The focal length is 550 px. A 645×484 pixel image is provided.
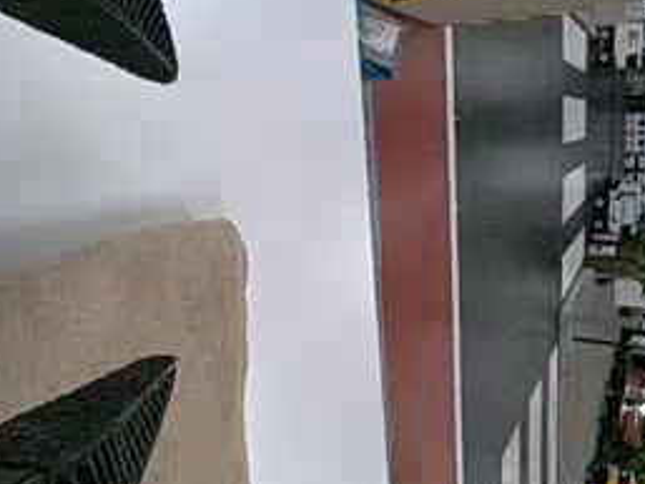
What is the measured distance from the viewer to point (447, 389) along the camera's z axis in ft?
10.282

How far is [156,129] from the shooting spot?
1.041 ft

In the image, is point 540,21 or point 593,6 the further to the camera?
point 540,21

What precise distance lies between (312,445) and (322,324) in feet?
0.333

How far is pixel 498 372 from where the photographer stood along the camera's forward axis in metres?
3.972

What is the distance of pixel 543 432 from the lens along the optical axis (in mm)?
5428

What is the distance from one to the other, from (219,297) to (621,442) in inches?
445.66

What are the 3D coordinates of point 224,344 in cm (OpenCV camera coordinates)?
(-5.4, 5.8, 32.2)

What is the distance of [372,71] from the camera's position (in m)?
2.034

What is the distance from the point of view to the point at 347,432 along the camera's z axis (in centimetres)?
51.7

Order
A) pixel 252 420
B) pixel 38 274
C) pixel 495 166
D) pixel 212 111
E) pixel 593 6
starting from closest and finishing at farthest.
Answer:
1. pixel 38 274
2. pixel 212 111
3. pixel 252 420
4. pixel 593 6
5. pixel 495 166

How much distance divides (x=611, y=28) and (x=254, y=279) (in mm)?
9523

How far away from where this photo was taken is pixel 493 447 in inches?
155.64

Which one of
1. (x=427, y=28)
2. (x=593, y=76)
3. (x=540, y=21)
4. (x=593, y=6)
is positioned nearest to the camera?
(x=593, y=6)

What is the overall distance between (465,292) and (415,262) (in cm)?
79.5

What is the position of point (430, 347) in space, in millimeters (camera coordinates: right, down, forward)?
(583, 565, 2894)

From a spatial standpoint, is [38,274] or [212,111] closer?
[38,274]

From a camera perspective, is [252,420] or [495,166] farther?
[495,166]

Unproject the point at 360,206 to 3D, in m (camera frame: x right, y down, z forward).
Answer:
(0.036, -0.033, 0.510)

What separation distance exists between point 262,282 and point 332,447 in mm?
189

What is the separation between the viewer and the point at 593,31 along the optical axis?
7447 mm

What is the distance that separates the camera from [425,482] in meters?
2.908

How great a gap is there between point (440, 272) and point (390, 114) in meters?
1.007
